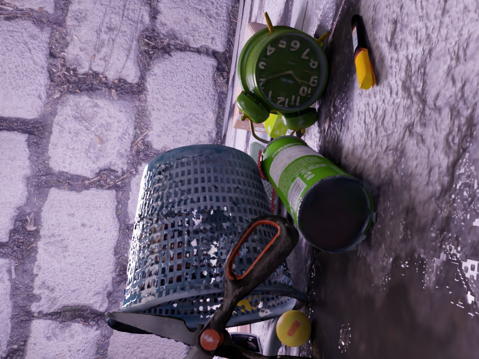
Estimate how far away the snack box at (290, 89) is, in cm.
69.9
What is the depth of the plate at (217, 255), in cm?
78.7
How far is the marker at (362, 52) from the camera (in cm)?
46.7
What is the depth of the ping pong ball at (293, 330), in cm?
52.0
